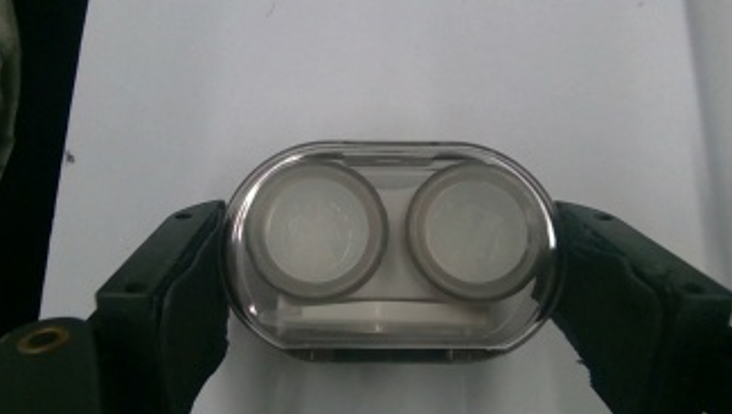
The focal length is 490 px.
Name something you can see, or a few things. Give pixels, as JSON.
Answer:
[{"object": "clear oval case", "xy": [390, 246]}]

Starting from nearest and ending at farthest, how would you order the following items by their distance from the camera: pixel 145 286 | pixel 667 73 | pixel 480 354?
pixel 145 286
pixel 480 354
pixel 667 73

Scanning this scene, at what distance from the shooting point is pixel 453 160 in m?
0.086

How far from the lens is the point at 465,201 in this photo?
0.265ft

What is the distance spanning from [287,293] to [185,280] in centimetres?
1.6

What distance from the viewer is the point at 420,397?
116 millimetres

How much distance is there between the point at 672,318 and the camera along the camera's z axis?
0.064m

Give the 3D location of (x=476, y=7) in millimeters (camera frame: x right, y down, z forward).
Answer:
(30, -54, 133)

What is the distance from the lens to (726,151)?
131 mm

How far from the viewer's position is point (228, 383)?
0.113m

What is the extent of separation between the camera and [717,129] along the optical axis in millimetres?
132

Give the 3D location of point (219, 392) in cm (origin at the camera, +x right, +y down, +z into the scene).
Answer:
(-3.4, 4.3, 11.3)

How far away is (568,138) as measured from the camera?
0.128m

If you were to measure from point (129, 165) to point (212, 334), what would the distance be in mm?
60

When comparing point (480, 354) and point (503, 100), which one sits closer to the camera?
point (480, 354)

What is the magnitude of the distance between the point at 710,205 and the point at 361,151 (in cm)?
9.8

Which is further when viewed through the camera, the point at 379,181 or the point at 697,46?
the point at 697,46
